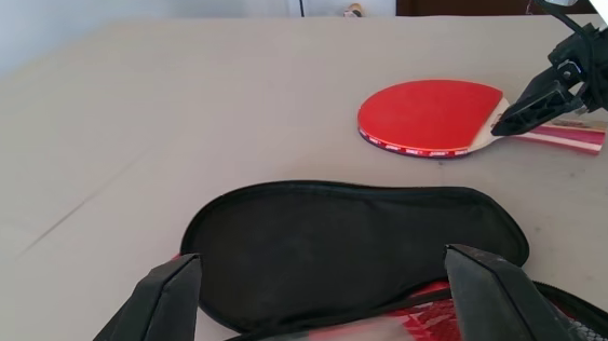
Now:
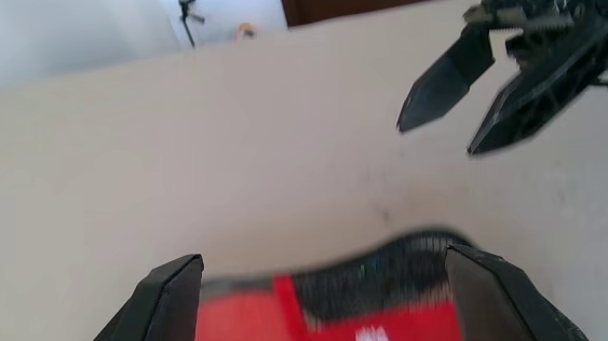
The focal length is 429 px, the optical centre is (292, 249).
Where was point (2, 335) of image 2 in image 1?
[158, 188]
